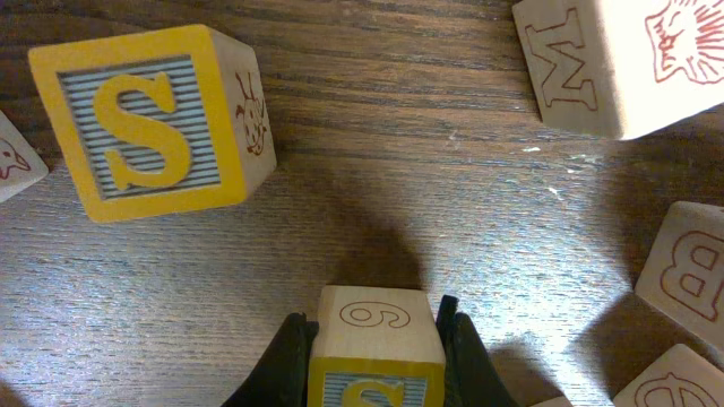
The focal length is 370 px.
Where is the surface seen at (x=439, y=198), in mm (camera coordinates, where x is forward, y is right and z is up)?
(104, 23, 1)

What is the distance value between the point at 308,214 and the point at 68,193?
0.215 feet

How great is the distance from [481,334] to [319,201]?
0.217 feet

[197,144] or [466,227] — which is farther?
[466,227]

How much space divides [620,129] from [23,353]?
16.9 centimetres

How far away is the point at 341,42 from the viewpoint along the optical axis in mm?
91

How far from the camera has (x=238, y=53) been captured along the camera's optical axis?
7.4cm

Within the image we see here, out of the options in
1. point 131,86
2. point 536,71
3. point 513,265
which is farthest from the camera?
point 513,265

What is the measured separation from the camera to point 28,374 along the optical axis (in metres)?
0.114

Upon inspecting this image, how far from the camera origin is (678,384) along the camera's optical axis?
11.1 cm

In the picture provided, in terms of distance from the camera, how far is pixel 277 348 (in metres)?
0.073

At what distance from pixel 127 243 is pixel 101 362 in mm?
42

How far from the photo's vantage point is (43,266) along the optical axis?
0.104 m

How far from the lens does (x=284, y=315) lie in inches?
4.41

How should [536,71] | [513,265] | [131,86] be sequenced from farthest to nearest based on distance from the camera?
1. [513,265]
2. [536,71]
3. [131,86]

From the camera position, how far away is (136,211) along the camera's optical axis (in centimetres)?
6.6

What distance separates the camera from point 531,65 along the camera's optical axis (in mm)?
91

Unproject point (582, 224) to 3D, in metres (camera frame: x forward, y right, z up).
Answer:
(0.107, 0.066, -0.007)

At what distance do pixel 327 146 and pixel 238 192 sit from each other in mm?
37

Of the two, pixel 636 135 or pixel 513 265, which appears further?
pixel 513 265

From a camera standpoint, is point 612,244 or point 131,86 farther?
point 612,244

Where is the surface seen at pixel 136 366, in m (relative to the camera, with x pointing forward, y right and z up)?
(0.115, -0.070, -0.052)
